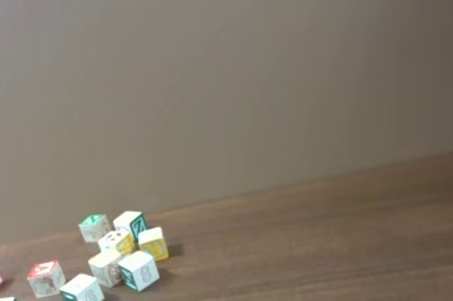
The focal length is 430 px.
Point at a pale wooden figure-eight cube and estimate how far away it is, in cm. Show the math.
Position in the image: (46, 279)
Edges: (39, 265), (55, 295)
Size in the image = sqrt((55 - 39)^2 + (295 - 265)^2) = 34 px
Actual size: about 4.0 cm
Distance from the camera = focal length * actual size / size in the image = 430 * 4.0 / 34 = 50.6 cm
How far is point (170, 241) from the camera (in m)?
0.557
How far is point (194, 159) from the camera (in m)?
0.615
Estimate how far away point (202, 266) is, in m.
0.482
